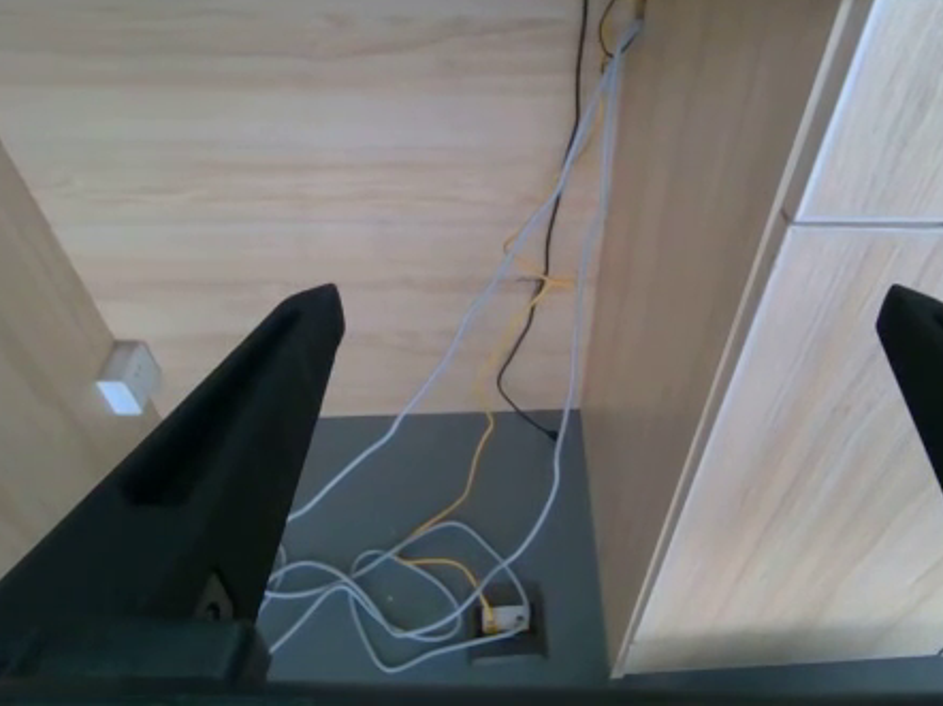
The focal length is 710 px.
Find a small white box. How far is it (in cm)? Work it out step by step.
Location: (131, 376)
Endpoints: (113, 412), (146, 345)
Size in pixels = √((146 − 113)² + (412 − 345)²) = 75 px
Physical size ≈ 10.7 cm
Depth = focal length × physical size ÷ size in pixels = 710 × 10.7 ÷ 75 = 101.3 cm
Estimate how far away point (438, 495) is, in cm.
116.4
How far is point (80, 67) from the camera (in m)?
0.796
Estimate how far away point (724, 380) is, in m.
0.497
